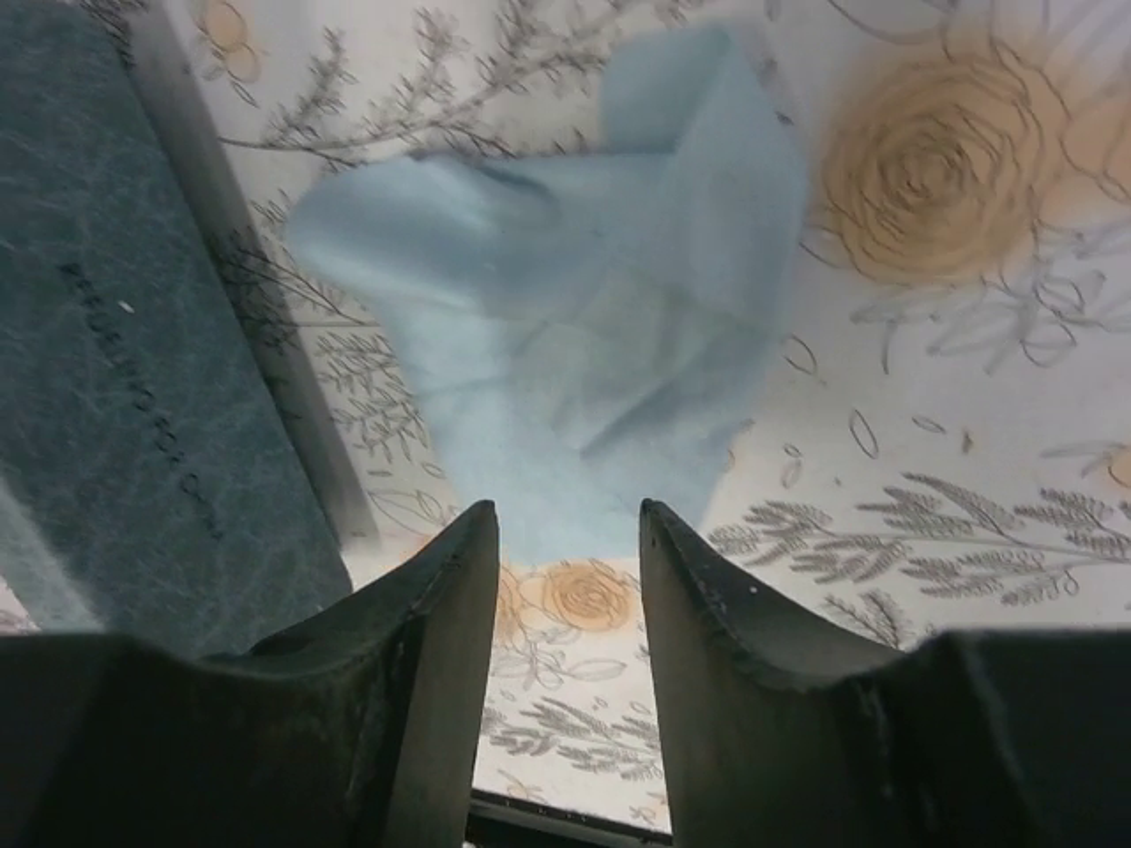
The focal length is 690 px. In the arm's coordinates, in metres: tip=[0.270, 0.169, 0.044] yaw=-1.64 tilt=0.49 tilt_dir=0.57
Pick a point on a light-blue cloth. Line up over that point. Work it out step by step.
Light-blue cloth: at (575, 308)
Spot straight below the gripper: (606, 446)
Error right in the picture ≈ -0.008 m
Error up in the picture ≈ 0.037 m
Picture right, in the arm's axes = (cos(yaw), sin(yaw)) = (cos(-1.64), sin(-1.64)) = (-0.069, -0.998)
Picture up, in the arm's axes = (-sin(yaw), cos(yaw)) = (0.998, -0.069)
Move = error right × picture right + error up × picture up = -0.008 × (-0.069, -0.998) + 0.037 × (0.998, -0.069) = (0.037, 0.005) m
Goal = tip + move = (0.270, 0.169) + (0.037, 0.005) = (0.307, 0.174) m
Length of the move = √(0.037² + 0.005²) = 0.037 m
Lined up before moving (within 0.02 m)? 0.037 ≥ 0.02, so no
